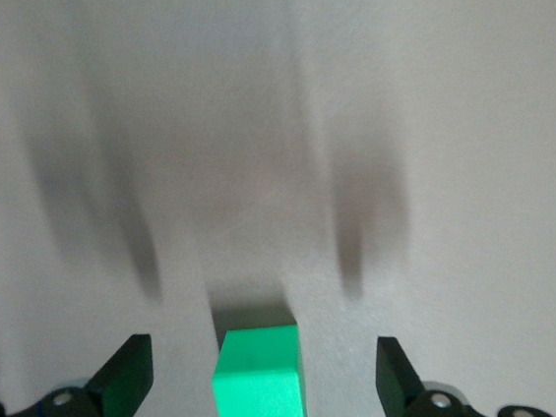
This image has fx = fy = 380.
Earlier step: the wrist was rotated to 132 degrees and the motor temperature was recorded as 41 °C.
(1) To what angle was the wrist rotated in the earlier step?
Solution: The wrist was rotated to 132 degrees.
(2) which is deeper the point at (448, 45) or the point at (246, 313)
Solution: the point at (246, 313)
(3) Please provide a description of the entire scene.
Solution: A bright green block sits near the bottom centre of the view on a plain, pale grey surface. Two dark gripper fingers with visible metal fasteners extend in from the lower left and lower right. Several soft, blurred shadows fall across the surface above them.
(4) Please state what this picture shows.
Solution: The picture shows a green block on a pale surface, with the dark fingers of a gripper on either side of it.
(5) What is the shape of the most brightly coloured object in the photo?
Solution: A block, roughly cube-shaped
